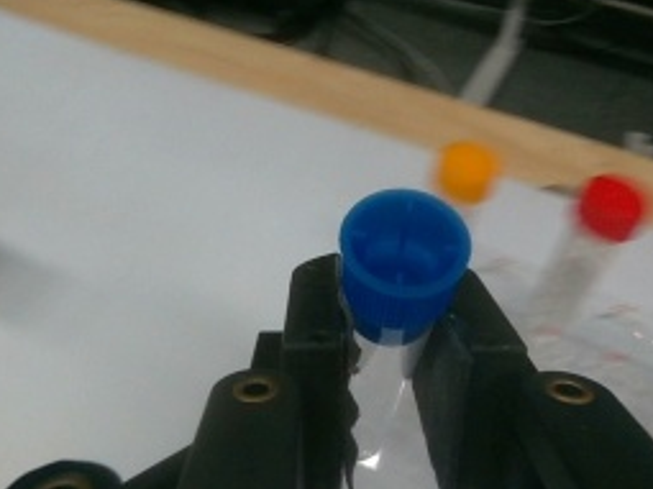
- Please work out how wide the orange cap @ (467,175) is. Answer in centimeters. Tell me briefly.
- The physical width of the orange cap @ (467,175) comes out to 2.0 cm.
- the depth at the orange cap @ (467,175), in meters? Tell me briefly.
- The estimated depth of the orange cap @ (467,175) from the camera is 0.181 m.
